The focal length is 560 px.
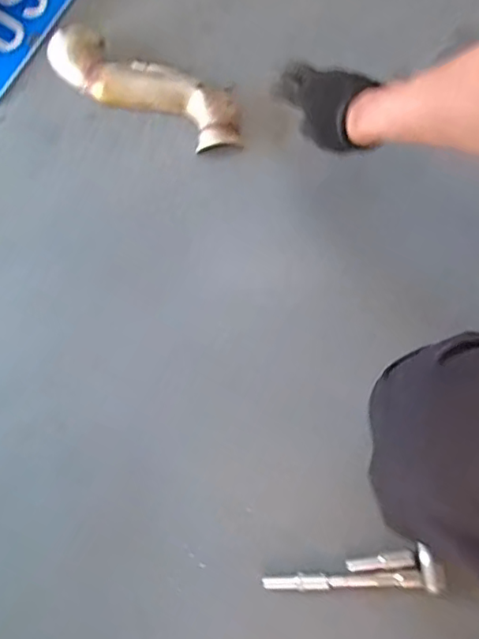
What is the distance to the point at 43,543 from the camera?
2.337ft

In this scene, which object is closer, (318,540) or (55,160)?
(318,540)

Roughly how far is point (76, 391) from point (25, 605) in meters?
0.272

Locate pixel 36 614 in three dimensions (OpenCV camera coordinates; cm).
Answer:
(-25.2, 37.0, 69.4)

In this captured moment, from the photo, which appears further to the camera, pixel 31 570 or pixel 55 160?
pixel 55 160

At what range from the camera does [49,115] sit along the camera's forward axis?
785 millimetres

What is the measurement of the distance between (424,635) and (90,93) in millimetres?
815

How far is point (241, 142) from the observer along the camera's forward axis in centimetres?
74.6

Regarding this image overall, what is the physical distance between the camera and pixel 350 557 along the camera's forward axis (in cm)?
65.9

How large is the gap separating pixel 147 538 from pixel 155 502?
0.045 m

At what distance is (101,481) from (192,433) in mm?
134

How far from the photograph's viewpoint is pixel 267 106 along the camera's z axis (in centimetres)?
73.2

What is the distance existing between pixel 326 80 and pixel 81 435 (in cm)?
52.7

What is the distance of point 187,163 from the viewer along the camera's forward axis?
0.760 metres

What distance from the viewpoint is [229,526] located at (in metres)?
0.703

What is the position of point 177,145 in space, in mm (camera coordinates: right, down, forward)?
(-79, -226, 758)

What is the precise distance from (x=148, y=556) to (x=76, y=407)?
217 mm

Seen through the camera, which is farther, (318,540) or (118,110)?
(118,110)

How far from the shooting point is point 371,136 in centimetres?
53.4

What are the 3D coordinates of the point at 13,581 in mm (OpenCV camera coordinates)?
(-282, 332, 702)

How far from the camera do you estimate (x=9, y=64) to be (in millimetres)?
796
